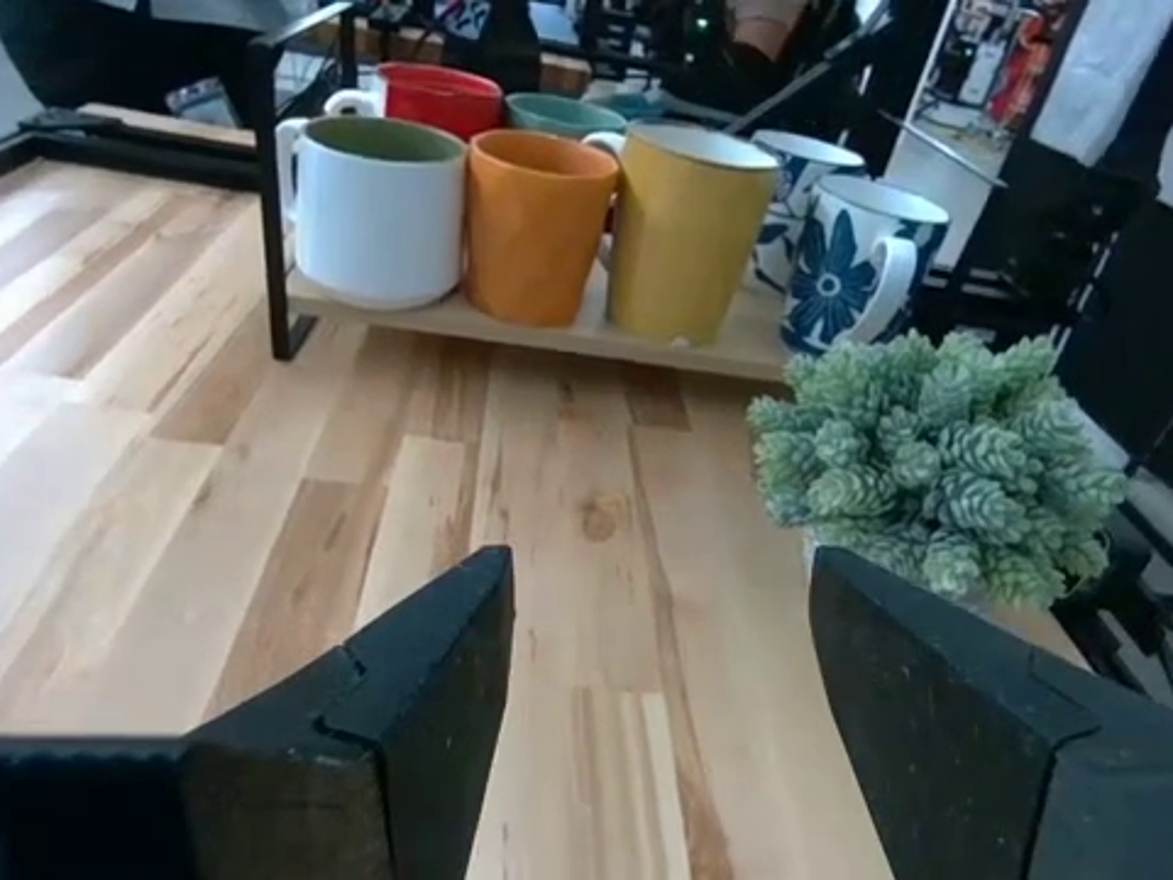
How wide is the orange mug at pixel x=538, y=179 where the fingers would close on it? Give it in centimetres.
I'd say 7.9 centimetres.
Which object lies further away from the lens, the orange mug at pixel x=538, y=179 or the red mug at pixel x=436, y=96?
Looks like the red mug.
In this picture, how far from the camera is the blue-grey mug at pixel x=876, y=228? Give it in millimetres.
About 458 millimetres.
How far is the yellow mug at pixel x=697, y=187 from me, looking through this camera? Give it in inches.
It's about 17.4 inches away.
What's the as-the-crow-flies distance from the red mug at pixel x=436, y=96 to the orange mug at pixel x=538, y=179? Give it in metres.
About 0.150 metres, straight-line.
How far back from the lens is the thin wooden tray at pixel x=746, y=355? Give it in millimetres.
It's 519 millimetres away.
